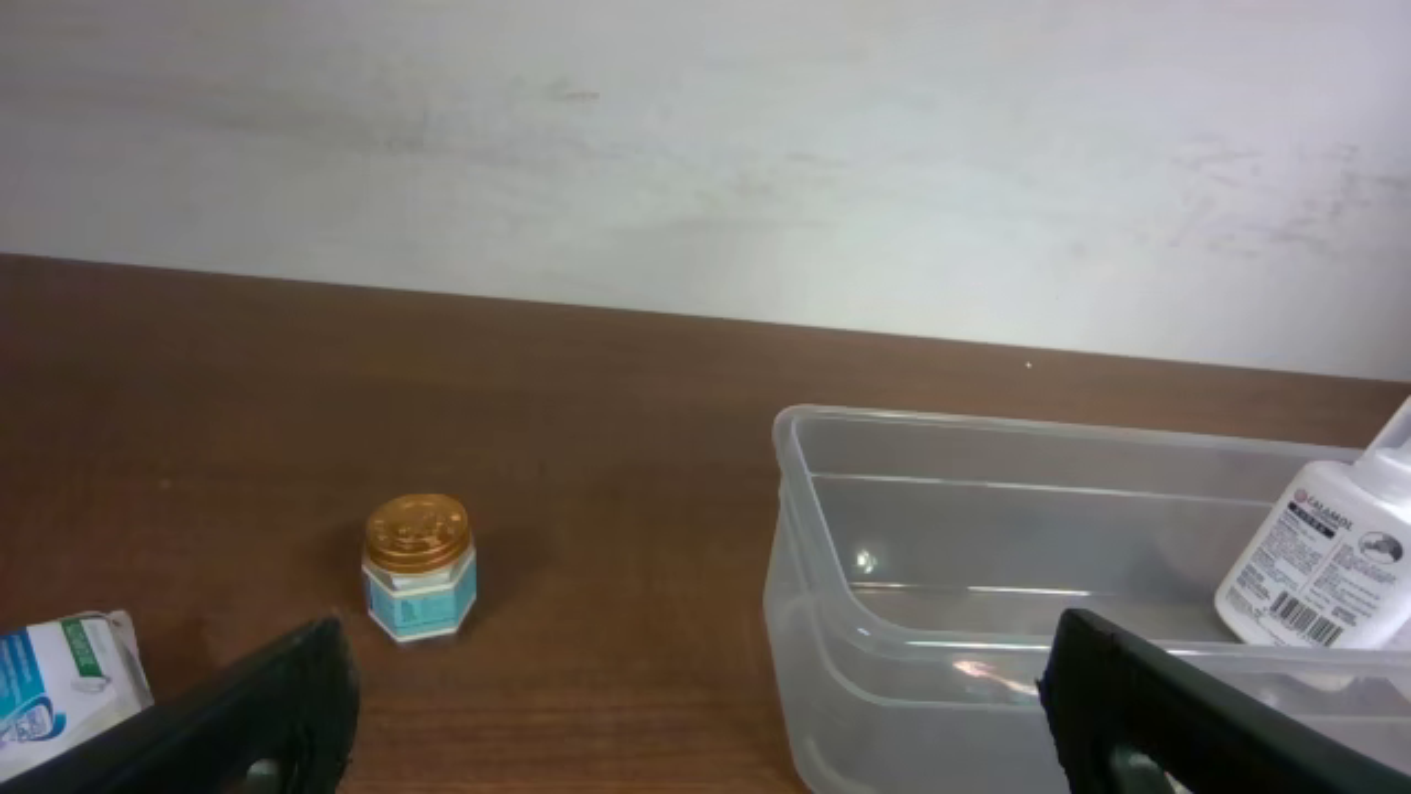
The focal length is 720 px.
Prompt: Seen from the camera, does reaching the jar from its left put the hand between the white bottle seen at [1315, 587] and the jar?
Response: no

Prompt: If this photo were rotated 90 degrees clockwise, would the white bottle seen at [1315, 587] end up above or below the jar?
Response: below

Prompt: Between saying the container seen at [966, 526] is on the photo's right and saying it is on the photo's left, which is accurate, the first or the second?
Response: the first

